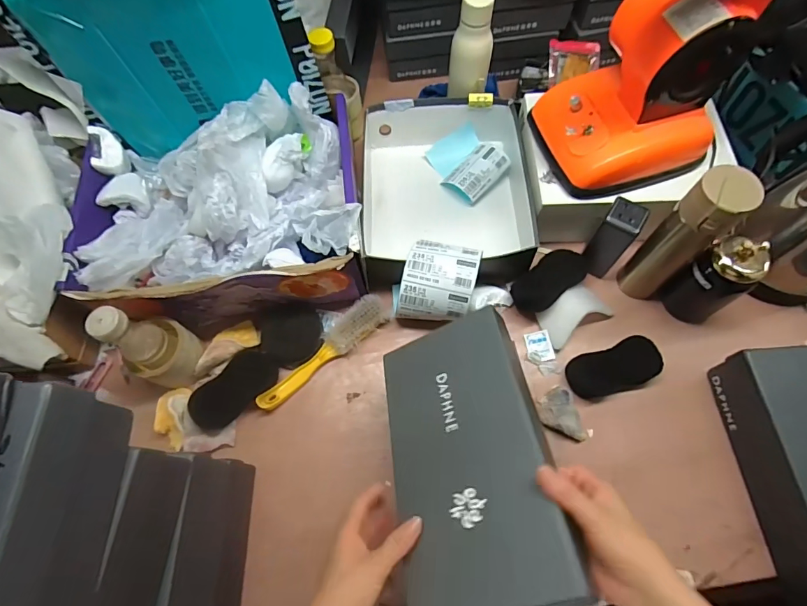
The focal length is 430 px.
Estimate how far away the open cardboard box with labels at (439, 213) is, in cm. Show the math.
Edges: (499, 99), (499, 285)
Physical size across the view ≈ 31.4 cm
Apparent size = 285 - 99 = 186 px
Distance from the camera = focal length * physical size / apparent size = 430 * 31.4 / 186 = 72.6 cm
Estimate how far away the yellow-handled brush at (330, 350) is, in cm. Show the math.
Edges: (256, 406), (384, 302)
Physical size across the view ≈ 24.6 cm
Apparent size = sqrt((384 - 256)^2 + (406 - 302)^2) = 165 px
Distance from the camera = focal length * physical size / apparent size = 430 * 24.6 / 165 = 64.1 cm
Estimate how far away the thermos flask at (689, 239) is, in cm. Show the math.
Edges: (617, 284), (753, 173)
Physical size across the view ≈ 23.4 cm
Apparent size = sqrt((753 - 617)^2 + (284 - 173)^2) = 176 px
Distance from the camera = focal length * physical size / apparent size = 430 * 23.4 / 176 = 57.2 cm
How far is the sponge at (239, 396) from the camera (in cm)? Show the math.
Edges: (194, 422), (271, 357)
Physical size across the view ≈ 14.6 cm
Apparent size = sqrt((271 - 194)^2 + (422 - 357)^2) = 101 px
Distance from the camera = focal length * physical size / apparent size = 430 * 14.6 / 101 = 62.2 cm
